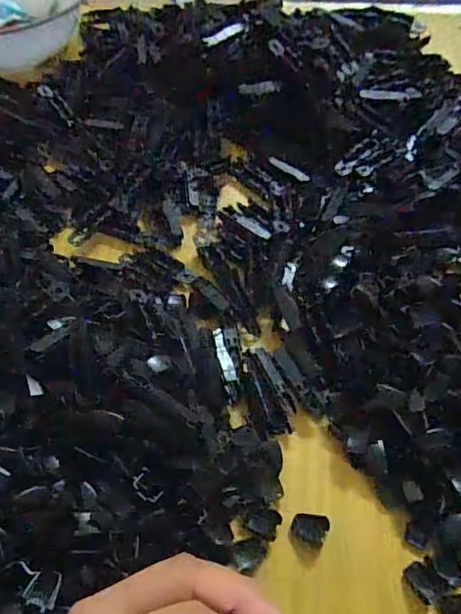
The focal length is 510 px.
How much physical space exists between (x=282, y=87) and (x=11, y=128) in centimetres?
29.6

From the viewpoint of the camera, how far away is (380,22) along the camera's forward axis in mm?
629

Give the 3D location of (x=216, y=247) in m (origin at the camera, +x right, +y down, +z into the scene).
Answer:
(-0.014, -0.052, 0.475)

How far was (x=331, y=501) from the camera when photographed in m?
0.340

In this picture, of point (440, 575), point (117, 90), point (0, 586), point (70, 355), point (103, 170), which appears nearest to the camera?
point (0, 586)

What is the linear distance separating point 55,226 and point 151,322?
16.6 centimetres

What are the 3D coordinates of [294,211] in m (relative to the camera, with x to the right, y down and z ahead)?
(0.057, -0.086, 0.500)

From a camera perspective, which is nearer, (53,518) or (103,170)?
(53,518)

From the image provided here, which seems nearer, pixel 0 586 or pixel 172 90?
pixel 0 586

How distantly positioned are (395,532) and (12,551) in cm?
24.4

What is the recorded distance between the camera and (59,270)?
434 mm

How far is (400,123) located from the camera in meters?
0.565

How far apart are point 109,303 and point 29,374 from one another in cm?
8.4

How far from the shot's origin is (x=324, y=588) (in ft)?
1.008

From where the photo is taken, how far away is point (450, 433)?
34.6 cm

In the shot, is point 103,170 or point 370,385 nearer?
point 370,385

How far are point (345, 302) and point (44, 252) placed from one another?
0.265 meters

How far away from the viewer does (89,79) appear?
24.07 inches

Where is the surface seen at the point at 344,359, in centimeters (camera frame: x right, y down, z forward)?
(8.3, 4.0, 38.5)

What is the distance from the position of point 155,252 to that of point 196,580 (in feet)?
1.087

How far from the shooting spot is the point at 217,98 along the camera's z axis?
56.8 cm

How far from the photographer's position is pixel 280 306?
1.387 ft

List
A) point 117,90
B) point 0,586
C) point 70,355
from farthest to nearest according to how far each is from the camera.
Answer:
point 117,90 → point 70,355 → point 0,586
